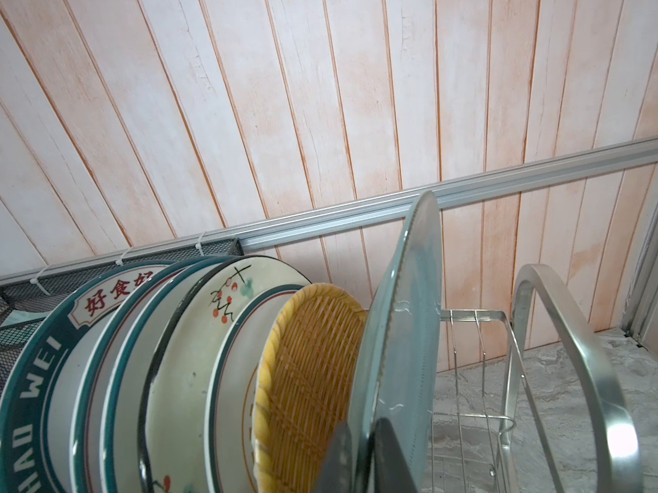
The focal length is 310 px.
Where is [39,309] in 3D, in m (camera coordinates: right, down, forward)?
(-0.398, 0.084, 0.471)

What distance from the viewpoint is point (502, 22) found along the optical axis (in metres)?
0.40

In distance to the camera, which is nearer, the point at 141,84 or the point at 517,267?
the point at 141,84

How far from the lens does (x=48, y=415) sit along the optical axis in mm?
192

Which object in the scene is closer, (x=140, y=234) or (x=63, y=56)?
(x=63, y=56)

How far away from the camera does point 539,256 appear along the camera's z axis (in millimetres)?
548

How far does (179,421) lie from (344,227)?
0.36 m

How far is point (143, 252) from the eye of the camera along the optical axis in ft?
1.52

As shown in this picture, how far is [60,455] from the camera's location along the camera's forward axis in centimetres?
19.0

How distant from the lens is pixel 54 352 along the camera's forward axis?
198 mm

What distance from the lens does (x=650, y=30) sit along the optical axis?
397 mm

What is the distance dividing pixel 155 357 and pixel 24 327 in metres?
0.33

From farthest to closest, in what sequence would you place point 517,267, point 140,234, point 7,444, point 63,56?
point 517,267 → point 140,234 → point 63,56 → point 7,444

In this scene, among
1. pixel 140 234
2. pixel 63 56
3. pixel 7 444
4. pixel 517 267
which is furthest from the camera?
pixel 517 267

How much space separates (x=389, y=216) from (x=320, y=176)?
121mm

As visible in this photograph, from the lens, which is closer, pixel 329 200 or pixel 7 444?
pixel 7 444

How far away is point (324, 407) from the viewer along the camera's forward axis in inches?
8.12

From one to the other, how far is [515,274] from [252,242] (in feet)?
1.61

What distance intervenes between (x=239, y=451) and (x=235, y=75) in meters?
0.41

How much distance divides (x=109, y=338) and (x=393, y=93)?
414mm

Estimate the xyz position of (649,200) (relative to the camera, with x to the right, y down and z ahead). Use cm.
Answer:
(58.9, -8.0, 50.2)

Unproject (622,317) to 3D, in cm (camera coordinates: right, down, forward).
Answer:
(66.3, 14.8, 61.1)

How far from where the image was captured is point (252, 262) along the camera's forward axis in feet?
0.76
